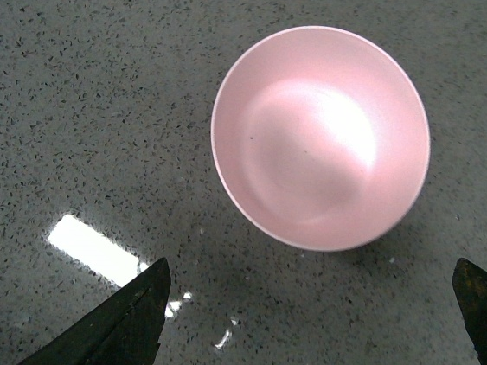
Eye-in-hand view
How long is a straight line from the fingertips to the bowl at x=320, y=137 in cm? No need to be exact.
14 cm.
